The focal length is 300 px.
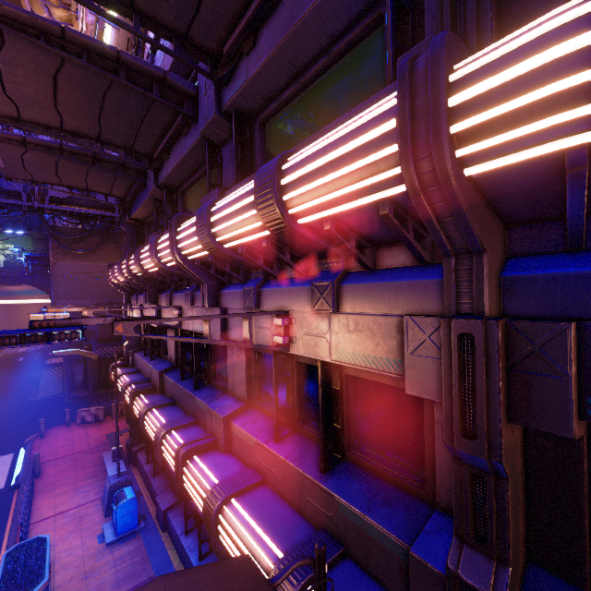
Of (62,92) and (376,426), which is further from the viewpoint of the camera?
(62,92)

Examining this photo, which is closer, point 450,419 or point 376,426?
point 450,419

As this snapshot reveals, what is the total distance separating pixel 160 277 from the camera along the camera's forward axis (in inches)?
329

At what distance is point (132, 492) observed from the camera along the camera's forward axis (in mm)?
10312

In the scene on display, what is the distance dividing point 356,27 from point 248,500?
7079mm

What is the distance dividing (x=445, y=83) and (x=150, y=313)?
10854 mm

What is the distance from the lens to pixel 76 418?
2027cm

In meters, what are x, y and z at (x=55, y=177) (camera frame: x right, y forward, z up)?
(-9.23, 11.38, 4.54)

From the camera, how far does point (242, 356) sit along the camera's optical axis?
6.48 m

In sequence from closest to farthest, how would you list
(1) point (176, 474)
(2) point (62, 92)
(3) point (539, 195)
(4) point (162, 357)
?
(3) point (539, 195)
(1) point (176, 474)
(2) point (62, 92)
(4) point (162, 357)

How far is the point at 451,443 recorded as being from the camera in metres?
2.34

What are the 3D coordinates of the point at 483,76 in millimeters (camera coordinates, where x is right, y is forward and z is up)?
(1094, 1720, 1276)

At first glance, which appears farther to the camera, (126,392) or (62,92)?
(126,392)

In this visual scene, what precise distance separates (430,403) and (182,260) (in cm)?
494

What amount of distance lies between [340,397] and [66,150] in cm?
1112

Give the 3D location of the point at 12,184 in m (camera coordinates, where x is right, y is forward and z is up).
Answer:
(-17.47, 18.23, 6.87)

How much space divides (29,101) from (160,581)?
386 inches

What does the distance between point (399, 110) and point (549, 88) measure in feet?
2.71

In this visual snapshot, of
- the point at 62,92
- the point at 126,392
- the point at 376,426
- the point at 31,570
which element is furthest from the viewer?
the point at 126,392

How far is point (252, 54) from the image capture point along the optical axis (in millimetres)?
5105

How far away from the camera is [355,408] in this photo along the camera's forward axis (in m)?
4.39

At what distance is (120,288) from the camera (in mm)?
13906

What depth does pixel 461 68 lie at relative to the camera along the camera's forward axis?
1.84m
